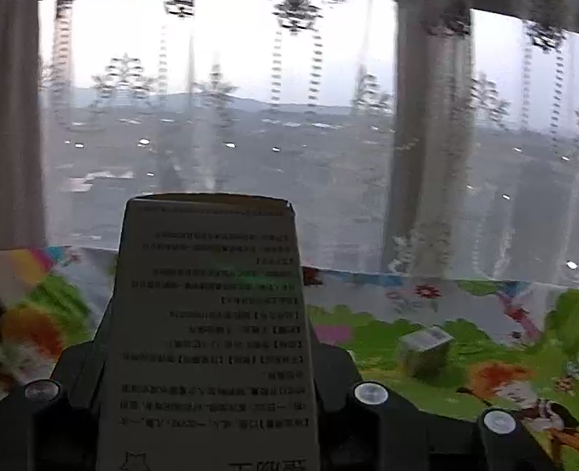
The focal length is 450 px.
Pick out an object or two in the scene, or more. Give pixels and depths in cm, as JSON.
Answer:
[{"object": "white carton", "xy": [208, 364], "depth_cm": 7.8}, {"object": "small cube-like box", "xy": [424, 349], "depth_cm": 54.3}]

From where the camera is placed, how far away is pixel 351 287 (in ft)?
2.366

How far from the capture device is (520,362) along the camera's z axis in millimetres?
572

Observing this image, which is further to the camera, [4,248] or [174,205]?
[4,248]

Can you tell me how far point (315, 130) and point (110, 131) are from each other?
34.1 cm

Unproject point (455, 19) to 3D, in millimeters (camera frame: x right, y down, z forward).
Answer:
(284, -334, 626)

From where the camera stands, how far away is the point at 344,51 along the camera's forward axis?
653 millimetres

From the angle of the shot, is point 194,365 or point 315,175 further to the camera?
point 315,175

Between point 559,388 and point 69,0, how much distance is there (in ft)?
3.128

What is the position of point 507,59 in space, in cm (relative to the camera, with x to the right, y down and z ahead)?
(39.5, -28.7, 66.9)

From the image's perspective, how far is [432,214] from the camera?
2.410ft

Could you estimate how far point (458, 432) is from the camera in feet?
0.262

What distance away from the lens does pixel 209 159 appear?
706mm

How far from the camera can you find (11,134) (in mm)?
489

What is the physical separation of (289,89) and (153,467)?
66.1 cm

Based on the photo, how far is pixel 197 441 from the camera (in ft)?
0.224

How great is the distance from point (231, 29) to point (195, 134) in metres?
0.180

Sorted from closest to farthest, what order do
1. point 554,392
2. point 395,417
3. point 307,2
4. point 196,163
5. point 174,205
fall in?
point 395,417 < point 174,205 < point 554,392 < point 307,2 < point 196,163
